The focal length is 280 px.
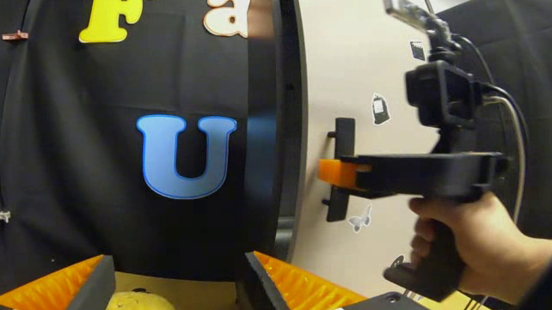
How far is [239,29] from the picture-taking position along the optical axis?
36.25 inches

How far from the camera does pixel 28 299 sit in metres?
0.064

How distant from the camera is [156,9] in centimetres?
79.5

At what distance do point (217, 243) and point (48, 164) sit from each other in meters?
0.676

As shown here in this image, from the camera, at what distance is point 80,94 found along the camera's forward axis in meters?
0.698

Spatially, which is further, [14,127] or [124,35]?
[124,35]

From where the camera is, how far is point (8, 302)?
5.4 cm

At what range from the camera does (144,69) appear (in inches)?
31.39

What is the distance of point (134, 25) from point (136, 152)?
0.518m

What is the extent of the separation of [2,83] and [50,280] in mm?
847

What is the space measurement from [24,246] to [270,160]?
0.858m

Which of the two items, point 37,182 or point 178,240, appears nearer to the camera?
point 37,182

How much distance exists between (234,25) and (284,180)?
77.2 cm

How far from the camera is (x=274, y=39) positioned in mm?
417

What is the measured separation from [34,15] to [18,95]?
350 millimetres

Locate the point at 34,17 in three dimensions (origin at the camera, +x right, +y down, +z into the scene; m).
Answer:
(-0.771, -0.537, 0.544)

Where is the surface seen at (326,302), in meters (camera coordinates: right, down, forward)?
(0.027, 0.070, 0.101)

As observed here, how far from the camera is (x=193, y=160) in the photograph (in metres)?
0.904

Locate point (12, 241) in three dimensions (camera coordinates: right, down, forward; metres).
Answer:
(-0.764, 0.354, 0.520)

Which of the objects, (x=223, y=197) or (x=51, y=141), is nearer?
(x=51, y=141)

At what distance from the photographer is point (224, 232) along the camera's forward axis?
0.969 metres
